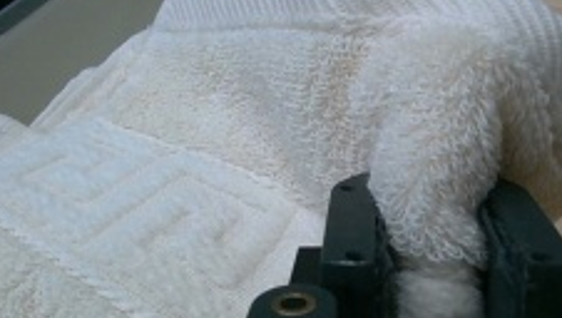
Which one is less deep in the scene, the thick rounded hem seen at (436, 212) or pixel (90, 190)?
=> the thick rounded hem seen at (436, 212)
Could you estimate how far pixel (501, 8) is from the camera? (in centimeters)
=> approximately 9.1 centimeters
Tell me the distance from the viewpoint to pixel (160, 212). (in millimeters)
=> approximately 118 millimeters
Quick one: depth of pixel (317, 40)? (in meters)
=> approximately 0.114 meters
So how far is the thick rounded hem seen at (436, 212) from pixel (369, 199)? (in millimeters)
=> approximately 12 millimeters
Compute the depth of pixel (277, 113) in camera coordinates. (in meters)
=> approximately 0.127 meters
